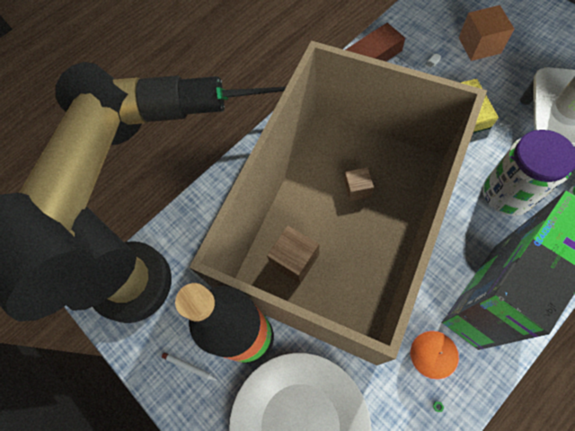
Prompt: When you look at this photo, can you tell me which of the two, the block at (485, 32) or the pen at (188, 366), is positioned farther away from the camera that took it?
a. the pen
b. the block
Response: b

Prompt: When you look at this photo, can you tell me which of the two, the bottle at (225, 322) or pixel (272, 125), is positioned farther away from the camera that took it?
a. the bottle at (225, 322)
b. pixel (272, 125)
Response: b

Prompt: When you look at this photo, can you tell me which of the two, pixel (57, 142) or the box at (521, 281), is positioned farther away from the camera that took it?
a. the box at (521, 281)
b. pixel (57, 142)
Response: b

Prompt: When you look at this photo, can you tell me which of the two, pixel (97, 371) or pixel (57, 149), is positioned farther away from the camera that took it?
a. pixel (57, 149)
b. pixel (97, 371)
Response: b

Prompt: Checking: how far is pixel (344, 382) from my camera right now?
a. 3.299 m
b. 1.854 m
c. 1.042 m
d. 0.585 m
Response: d

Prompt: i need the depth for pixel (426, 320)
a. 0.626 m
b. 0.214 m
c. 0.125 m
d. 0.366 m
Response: a

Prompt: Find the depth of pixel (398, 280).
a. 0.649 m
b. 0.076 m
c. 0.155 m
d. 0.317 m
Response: a

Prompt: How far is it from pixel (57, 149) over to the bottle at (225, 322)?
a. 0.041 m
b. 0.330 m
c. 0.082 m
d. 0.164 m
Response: b

